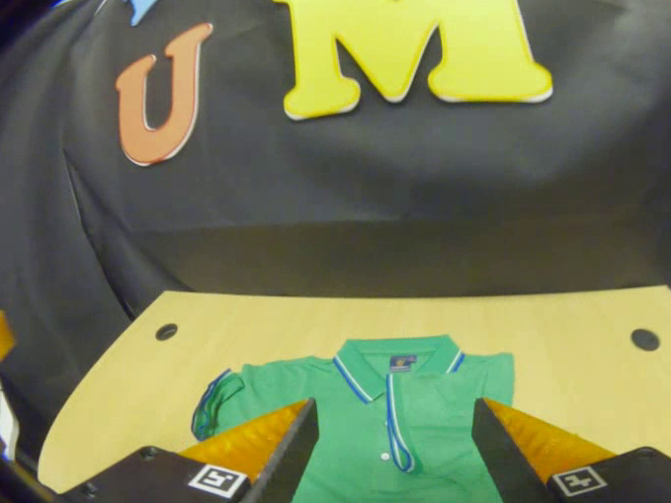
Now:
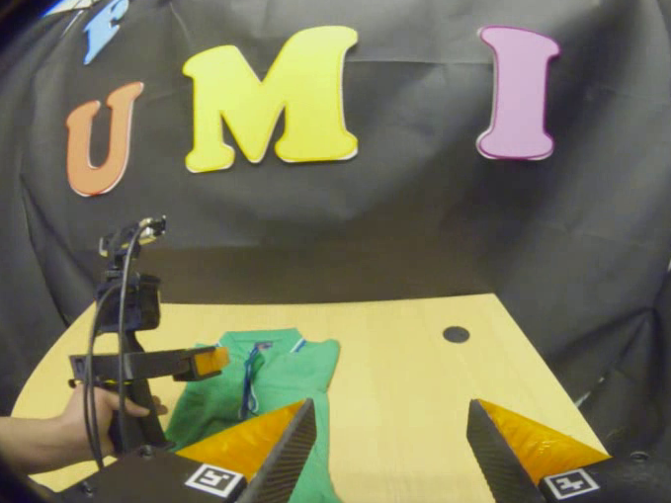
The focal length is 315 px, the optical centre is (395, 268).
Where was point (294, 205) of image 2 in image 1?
[461, 162]
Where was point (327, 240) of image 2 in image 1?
[504, 215]
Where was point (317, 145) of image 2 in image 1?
[494, 78]
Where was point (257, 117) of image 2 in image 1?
[395, 40]
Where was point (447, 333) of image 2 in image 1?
[634, 338]
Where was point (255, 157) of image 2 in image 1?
[395, 93]
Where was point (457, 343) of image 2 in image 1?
[648, 351]
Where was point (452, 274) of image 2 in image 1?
[636, 264]
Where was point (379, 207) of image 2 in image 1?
[578, 172]
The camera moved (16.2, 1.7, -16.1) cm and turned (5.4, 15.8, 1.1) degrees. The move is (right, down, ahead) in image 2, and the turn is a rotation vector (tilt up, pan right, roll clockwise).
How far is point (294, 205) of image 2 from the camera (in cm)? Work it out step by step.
Same point in image 1: (461, 162)
Lens distortion: too large to triangulate
Estimated depth: about 55.5 cm
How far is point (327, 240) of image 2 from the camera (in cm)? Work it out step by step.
Same point in image 1: (504, 215)
Lens distortion: too large to triangulate
Estimated depth: about 60.0 cm
